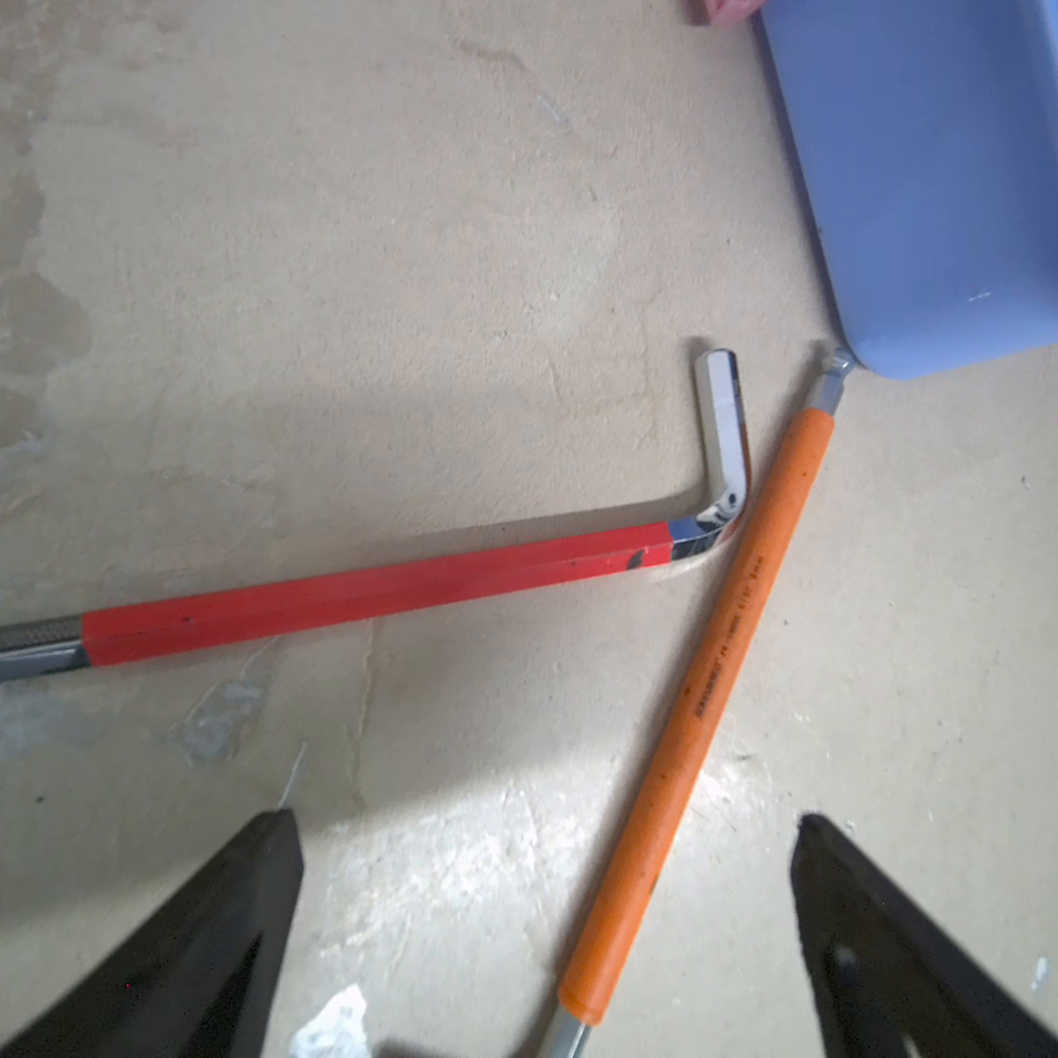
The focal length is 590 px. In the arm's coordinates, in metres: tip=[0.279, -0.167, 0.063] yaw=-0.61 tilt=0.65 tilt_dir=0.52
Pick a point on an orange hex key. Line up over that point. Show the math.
Orange hex key: pixel (726, 659)
Going straight down, the gripper lands at: (470, 764)
Error right in the image ≈ 0.065 m
Error up in the image ≈ 0.021 m
Image right, in the arm's axes = (cos(yaw), sin(yaw)) = (cos(-0.61), sin(-0.61)) = (0.820, -0.573)
Image up, in the arm's axes = (-sin(yaw), cos(yaw)) = (0.573, 0.820)
Move = error right × image right + error up × image up = 0.065 × (0.820, -0.573) + 0.021 × (0.573, 0.820) = (0.065, -0.020) m
New position = tip + move = (0.279, -0.167) + (0.065, -0.020) = (0.344, -0.187) m
Distance to move = √(0.065² + (-0.020)²) = 0.068 m
Lined up before the move (within 0.02 m)? 0.068 ≥ 0.02, so no
